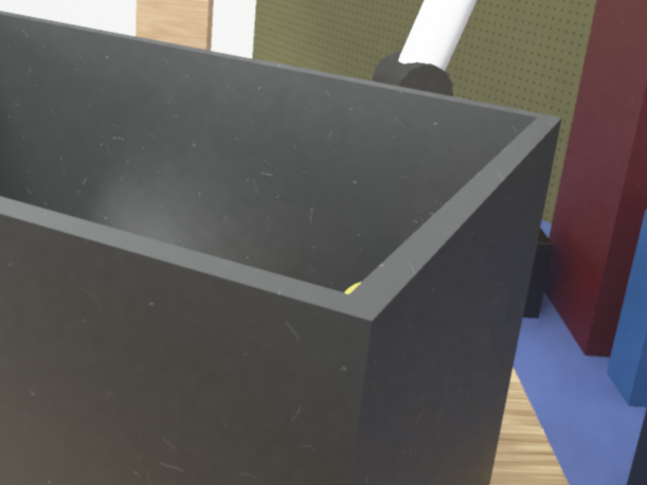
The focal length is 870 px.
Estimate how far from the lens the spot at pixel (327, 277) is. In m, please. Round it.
0.50

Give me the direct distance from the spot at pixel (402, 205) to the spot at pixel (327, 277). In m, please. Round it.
0.07

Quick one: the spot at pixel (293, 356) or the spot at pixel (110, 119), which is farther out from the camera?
spot at pixel (110, 119)

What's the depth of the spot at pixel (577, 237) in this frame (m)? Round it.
2.80

